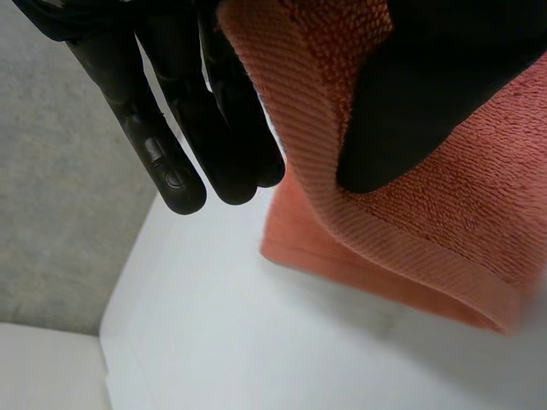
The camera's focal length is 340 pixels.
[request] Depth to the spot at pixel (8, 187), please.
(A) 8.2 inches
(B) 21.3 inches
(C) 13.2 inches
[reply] (B)
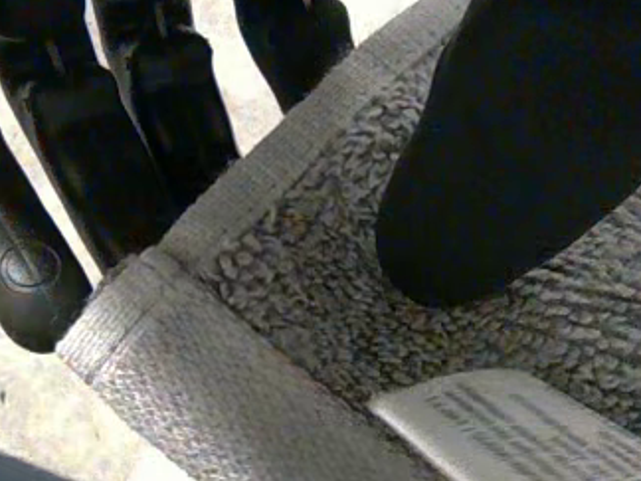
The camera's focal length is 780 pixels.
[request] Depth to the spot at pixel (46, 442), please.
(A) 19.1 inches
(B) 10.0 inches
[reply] (A)
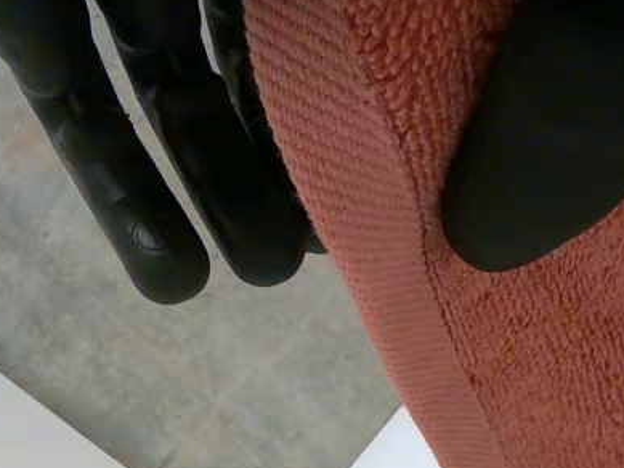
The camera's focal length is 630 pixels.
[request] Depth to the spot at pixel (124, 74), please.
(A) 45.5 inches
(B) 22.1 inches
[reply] (B)
